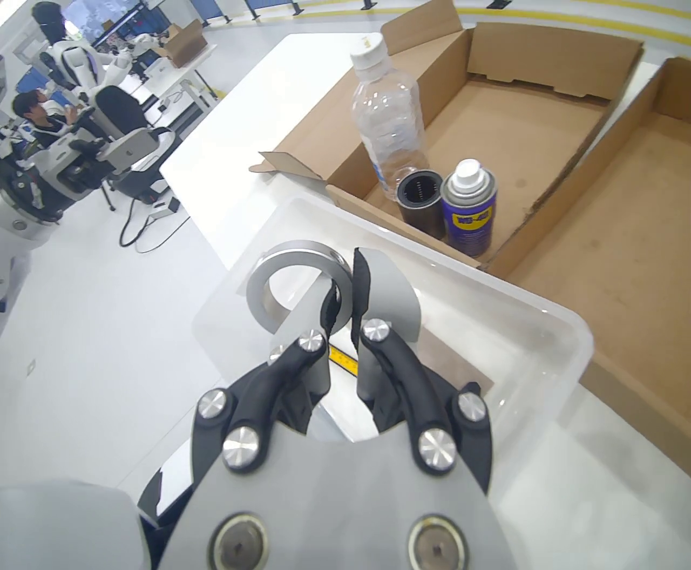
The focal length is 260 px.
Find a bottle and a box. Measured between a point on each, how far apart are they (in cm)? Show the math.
Bottle: at (387, 115), depth ≈ 23.5 cm
Box: at (514, 141), depth ≈ 31.5 cm
Offset in the image plane ≈ 17.5 cm
Depth offset = 31.5 − 23.5 = 8.0 cm
Total distance = √(offset in the image plane² + depth offset²) = √(17.5² + 8.0²) = 19.2 cm
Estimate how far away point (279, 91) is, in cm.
64.7
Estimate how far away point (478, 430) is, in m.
0.064
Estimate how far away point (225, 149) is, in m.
0.635
